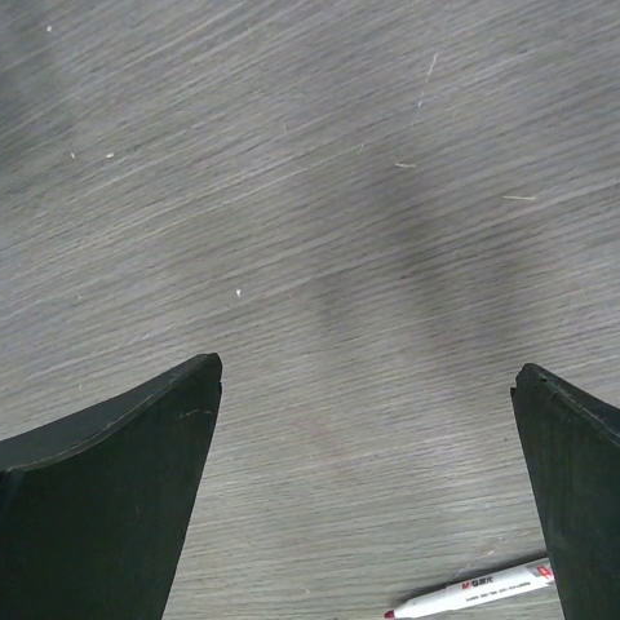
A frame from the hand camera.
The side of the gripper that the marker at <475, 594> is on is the right.
